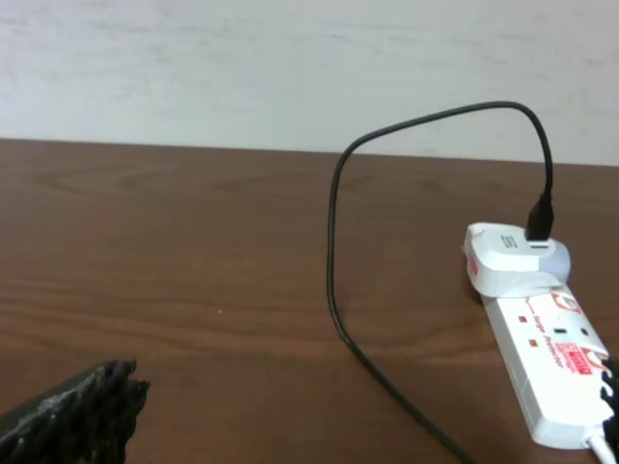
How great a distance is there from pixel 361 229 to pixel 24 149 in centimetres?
44.3

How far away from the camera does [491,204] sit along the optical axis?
49.8cm

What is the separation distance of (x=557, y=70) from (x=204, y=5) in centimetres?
41.7

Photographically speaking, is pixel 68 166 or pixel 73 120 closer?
pixel 68 166

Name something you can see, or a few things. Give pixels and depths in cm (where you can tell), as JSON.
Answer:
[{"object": "pale wall", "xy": [336, 39], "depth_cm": 55.0}, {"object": "socket", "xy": [542, 352], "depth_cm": 29.0}, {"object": "cable", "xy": [331, 246]}, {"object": "white adapter", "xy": [507, 253], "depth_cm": 32.8}]

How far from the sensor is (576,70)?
21.26 inches

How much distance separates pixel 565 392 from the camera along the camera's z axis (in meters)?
0.264

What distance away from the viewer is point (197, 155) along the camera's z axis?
1.998 feet

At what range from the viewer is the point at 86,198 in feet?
1.699

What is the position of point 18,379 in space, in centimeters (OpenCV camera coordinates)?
(-18.0, 9.2, 31.9)

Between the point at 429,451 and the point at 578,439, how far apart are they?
0.084 m

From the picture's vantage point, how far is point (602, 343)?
0.975 ft

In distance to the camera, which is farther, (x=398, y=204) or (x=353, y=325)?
(x=398, y=204)

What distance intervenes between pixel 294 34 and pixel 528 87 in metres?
0.286

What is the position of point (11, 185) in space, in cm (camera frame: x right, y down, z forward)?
(-31.6, -5.0, 54.5)

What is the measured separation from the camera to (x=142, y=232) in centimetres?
46.1

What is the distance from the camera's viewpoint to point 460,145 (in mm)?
600

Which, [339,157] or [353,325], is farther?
[339,157]
